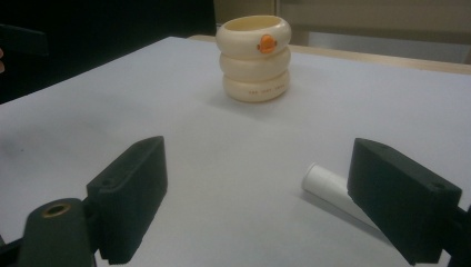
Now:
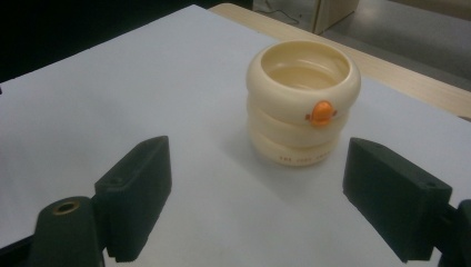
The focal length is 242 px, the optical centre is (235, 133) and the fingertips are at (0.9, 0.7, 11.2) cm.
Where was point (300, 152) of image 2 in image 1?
[262, 84]
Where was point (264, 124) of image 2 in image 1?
[233, 68]
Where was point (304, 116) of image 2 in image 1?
[256, 46]
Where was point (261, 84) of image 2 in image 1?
[226, 36]
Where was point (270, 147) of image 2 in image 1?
[241, 88]
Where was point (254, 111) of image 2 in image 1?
[226, 63]
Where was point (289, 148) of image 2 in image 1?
[253, 83]
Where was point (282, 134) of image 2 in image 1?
[246, 71]
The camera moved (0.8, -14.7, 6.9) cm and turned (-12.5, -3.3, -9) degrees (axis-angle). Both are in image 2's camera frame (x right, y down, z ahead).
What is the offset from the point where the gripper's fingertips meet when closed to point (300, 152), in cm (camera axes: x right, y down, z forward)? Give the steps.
Match in image 1: (262, 84)
Lens distortion: small
With the camera's turn undone = (262, 84) rotated by (12.5, 3.3, 9) degrees = (291, 32)
Parallax in y = 32 - 152 = -120 px
Pixels from centre = 32 - 133 = -101 px
Depth = (focal length * move down - pixels from centre * move ahead) / parallax = (242 * (-14.7) - (-101) * 6.9) / (-120) = (-3557.4 - (-696.9)) / (-120) = -2860.5 / (-120) = 23.8 cm
Right of the camera = (x - centre x) * depth / focal length = (300 - 235) * 23.8 / 242 = 6.4 cm
Down from the camera = (y - centre y) * depth / focal length = (152 - 133) * 23.8 / 242 = 1.9 cm
Offset = (right, down, depth) - fingertips = (6.4, 1.9, 23.8) - (0.9, 0.7, 11.2) = (5.5, 1.2, 12.6) cm
Between the fingers? no
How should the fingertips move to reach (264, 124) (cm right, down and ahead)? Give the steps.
Match in image 1: (233, 68)
Lens distortion: small
With the camera's turn undone = (233, 68) rotated by (12.5, 3.3, 9) degrees = (263, 9)
Parallax in y = 9 - 124 = -115 px
Pixels from centre = 9 - 133 = -124 px
Depth = (focal length * move down - pixels from centre * move ahead) / parallax = (242 * (-14.7) - (-124) * 6.9) / (-115) = (-3557.4 - (-855.6)) / (-115) = -2701.8 / (-115) = 23.5 cm
Right of the camera = (x - centre x) * depth / focal length = (264 - 235) * 23.5 / 242 = 2.8 cm
Down from the camera = (y - centre y) * depth / focal length = (124 - 133) * 23.5 / 242 = -0.9 cm
Offset = (right, down, depth) - fingertips = (2.8, -0.9, 23.5) - (0.9, 0.7, 11.2) = (1.9, -1.6, 12.3) cm
Between the fingers? no
